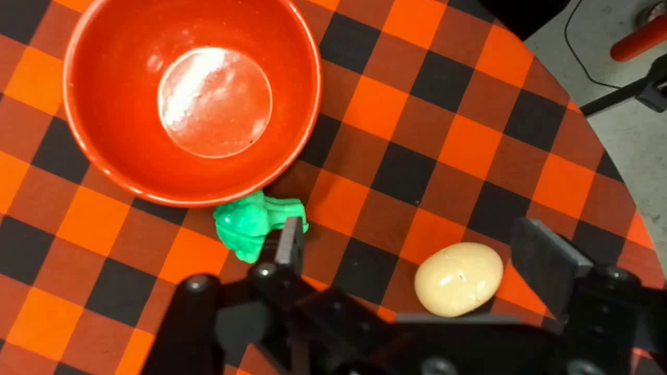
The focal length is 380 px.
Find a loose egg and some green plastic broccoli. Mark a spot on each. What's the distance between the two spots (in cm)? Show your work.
Loose egg: pixel (458, 279), depth ~ 25.0 cm
Green plastic broccoli: pixel (243, 223), depth ~ 24.3 cm
Gap across the image ~ 14.4 cm
Depth gap = 25.0 - 24.3 = 0.7 cm
Straight-line distance = sqrt(gap across the image**2 + depth gap**2) = sqrt(14.4**2 + 0.7**2) = 14.4 cm
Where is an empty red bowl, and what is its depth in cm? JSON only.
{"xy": [119, 104], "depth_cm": 27.1}
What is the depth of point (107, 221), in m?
0.29
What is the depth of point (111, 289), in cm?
28.4
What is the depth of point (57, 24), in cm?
29.6
